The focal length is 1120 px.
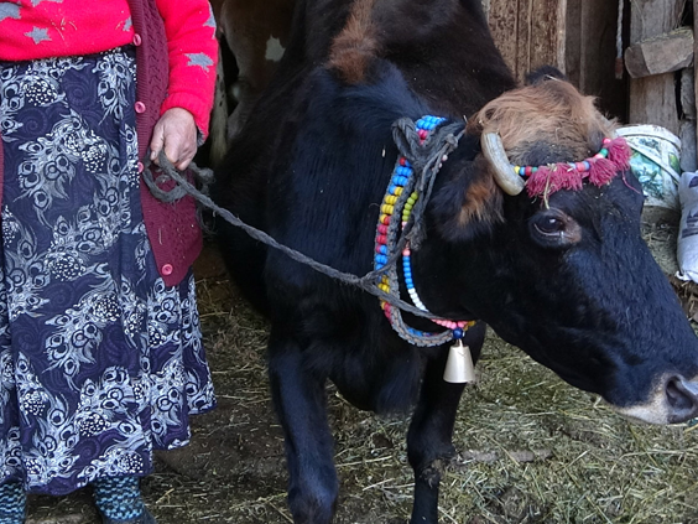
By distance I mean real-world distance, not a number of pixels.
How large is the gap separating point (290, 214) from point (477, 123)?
0.66m

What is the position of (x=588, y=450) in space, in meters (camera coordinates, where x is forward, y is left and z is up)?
(3.56, -0.70, -0.56)

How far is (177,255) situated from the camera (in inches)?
106

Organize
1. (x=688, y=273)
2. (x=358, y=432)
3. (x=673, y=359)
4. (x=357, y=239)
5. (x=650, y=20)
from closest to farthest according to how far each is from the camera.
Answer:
(x=673, y=359), (x=357, y=239), (x=358, y=432), (x=688, y=273), (x=650, y=20)

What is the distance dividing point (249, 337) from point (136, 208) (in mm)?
1878

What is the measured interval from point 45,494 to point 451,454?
1.14 meters

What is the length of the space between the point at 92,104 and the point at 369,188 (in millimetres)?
652

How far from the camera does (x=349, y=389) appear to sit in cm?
275

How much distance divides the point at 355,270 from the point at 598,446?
1411 mm

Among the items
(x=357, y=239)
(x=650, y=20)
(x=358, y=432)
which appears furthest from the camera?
(x=650, y=20)

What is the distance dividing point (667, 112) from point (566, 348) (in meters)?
3.17

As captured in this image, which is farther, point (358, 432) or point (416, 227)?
point (358, 432)

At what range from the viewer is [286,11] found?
5.49 meters

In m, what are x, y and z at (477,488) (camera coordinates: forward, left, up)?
(3.26, -0.35, -0.63)

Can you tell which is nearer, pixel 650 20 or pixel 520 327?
pixel 520 327

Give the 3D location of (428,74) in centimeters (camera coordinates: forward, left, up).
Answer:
(329, -23, 54)

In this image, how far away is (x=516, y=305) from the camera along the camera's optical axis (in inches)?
85.8

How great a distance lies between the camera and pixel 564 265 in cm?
210

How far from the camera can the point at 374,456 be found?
3452 millimetres

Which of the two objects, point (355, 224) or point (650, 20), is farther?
point (650, 20)

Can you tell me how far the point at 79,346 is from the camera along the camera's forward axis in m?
2.59

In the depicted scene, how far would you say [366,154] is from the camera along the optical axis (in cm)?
255

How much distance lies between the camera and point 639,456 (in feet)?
11.6
